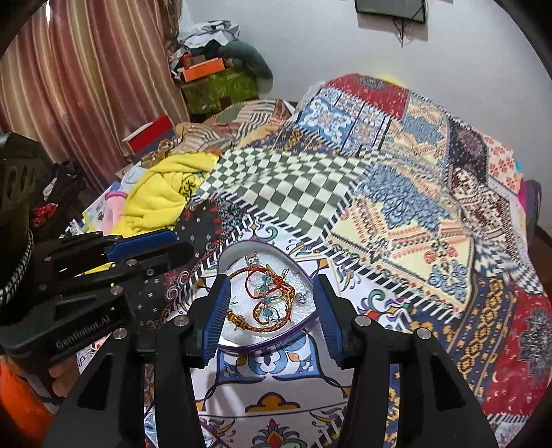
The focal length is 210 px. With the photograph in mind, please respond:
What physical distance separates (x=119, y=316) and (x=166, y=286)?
0.17m

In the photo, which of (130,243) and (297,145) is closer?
(130,243)

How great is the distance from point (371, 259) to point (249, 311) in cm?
12.4

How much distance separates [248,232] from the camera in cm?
23.5

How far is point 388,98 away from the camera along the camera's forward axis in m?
0.46

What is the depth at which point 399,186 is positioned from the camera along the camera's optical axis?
22.9cm

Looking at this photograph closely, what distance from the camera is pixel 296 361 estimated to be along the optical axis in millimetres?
150

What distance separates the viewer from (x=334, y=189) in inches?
9.18

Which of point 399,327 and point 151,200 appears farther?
point 151,200

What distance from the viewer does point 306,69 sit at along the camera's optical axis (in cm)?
116.2

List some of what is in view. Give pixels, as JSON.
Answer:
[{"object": "curtain", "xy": [86, 86]}]

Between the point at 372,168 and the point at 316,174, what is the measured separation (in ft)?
0.28

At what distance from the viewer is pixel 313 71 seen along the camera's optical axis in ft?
3.77

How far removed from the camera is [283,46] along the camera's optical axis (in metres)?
1.08

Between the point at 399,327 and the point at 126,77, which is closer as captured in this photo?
the point at 399,327

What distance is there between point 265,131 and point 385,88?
1.324ft

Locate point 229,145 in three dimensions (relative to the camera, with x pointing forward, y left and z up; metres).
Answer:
(0.743, 0.147, 0.305)

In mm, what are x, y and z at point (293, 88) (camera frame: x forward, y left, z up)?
(1346, -185, 1047)
